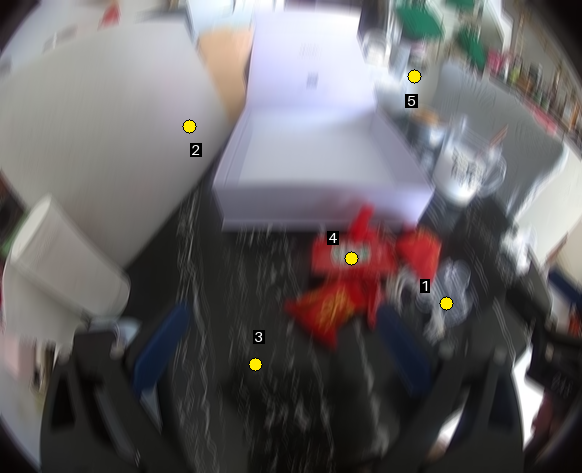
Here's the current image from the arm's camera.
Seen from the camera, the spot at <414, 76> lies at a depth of 150.1 centimeters.
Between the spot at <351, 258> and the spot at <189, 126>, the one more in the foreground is the spot at <351, 258>.
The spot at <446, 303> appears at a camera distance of 16.6 centimeters.
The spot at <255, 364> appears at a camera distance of 15.6 centimeters.
